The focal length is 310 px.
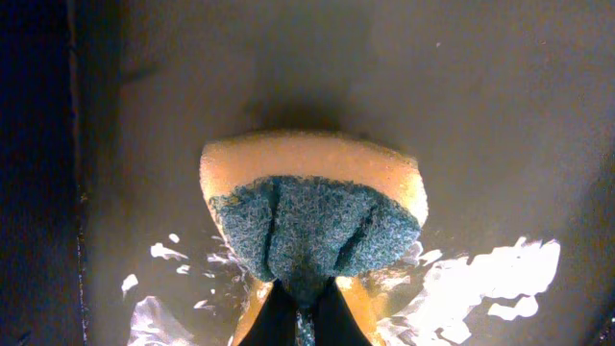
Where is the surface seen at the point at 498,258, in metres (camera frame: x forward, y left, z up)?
(0.101, -0.062, -0.027)

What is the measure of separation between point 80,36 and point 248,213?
0.061 meters

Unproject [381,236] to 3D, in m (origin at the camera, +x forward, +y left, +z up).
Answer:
(0.084, -0.020, -0.017)

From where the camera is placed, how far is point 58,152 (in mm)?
80

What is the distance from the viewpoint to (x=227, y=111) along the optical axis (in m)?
0.084

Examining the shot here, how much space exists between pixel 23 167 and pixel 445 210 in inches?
4.40

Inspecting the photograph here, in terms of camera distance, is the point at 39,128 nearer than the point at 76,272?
Yes

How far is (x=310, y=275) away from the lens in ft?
0.268

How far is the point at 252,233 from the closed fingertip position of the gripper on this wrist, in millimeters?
26

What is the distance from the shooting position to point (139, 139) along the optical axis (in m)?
0.086

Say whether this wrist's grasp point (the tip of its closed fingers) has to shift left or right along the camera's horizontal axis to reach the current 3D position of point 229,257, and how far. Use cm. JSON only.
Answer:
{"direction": "left", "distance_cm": 2.4}

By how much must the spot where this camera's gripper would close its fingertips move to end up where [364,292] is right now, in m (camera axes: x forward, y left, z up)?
(0.008, -0.020, -0.006)

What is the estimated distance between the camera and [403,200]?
8.5cm

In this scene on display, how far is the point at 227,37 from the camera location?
0.078 metres

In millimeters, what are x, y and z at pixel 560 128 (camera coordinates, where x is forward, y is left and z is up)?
(87, -71, 13)

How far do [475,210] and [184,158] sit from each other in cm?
8.8

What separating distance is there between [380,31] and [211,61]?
4.3 cm

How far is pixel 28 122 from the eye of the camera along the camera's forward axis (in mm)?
71

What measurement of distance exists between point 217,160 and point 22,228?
0.162 feet

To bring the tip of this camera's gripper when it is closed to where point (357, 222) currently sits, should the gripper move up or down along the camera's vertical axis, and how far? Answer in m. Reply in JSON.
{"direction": "up", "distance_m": 0.021}

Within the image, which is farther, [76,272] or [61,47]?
[76,272]

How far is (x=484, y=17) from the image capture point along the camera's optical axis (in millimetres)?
77

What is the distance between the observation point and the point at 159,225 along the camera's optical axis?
0.096 metres

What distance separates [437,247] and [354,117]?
0.050 meters
